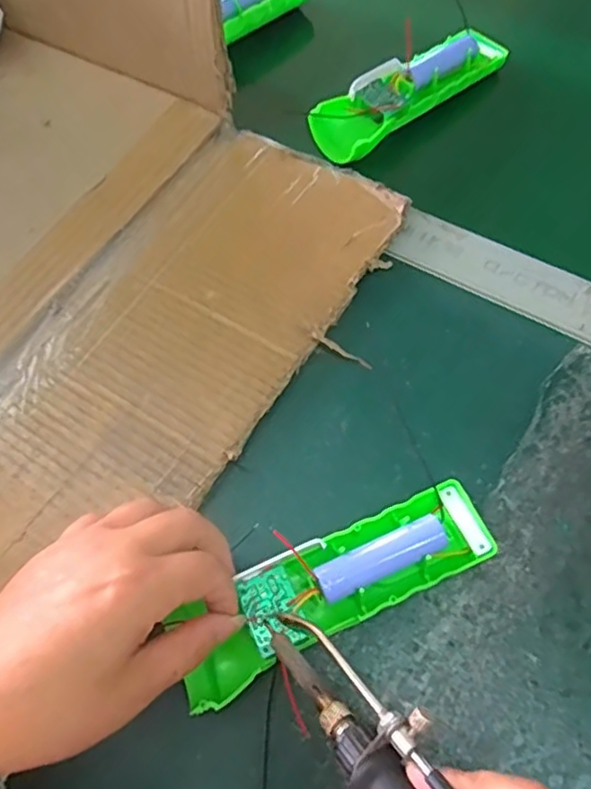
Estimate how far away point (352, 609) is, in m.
0.282
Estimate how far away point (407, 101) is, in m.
0.436
